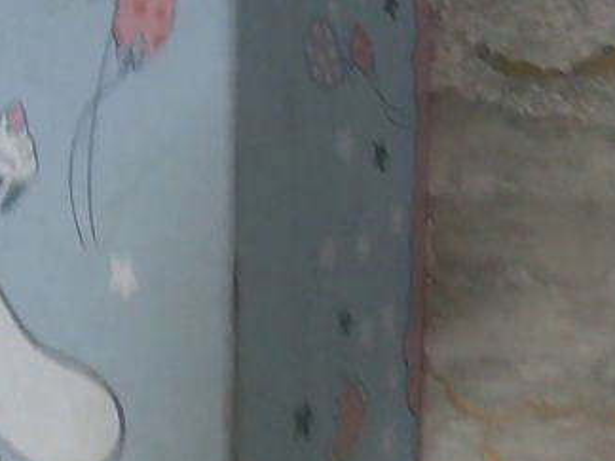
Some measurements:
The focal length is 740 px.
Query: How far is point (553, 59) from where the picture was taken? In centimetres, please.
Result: 15.3
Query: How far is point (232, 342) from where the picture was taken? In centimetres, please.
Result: 10.2
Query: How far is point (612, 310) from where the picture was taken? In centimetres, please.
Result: 14.4
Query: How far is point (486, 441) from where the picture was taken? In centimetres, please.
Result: 15.6
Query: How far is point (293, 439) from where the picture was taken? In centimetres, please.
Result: 11.6
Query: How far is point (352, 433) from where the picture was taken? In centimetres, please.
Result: 13.4
